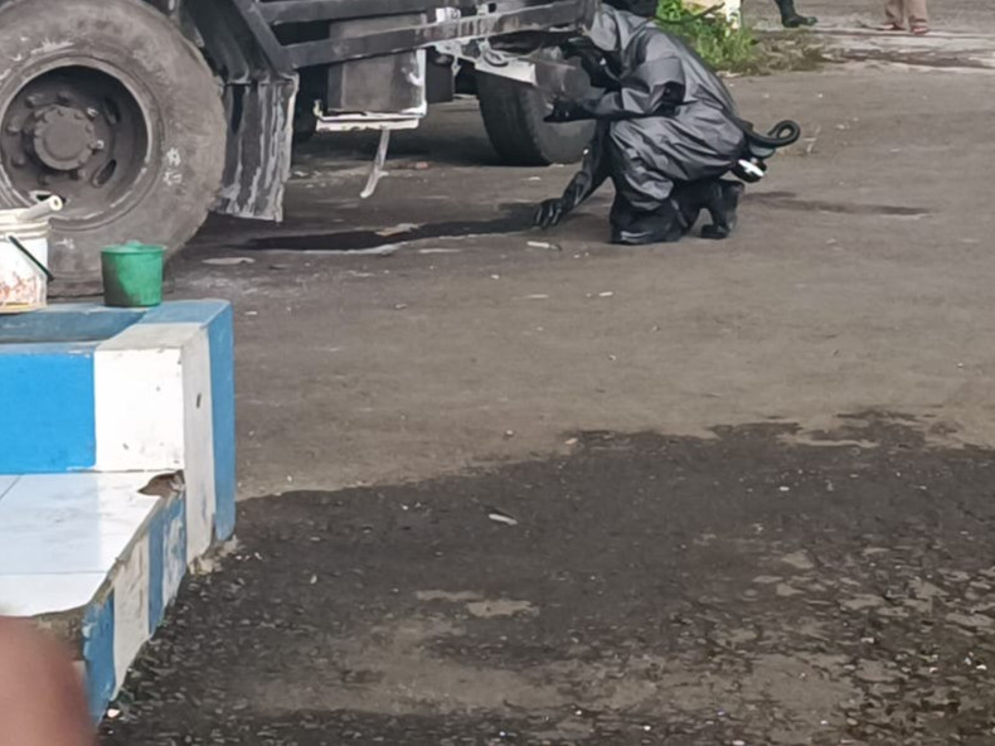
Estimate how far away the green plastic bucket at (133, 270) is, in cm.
546.5
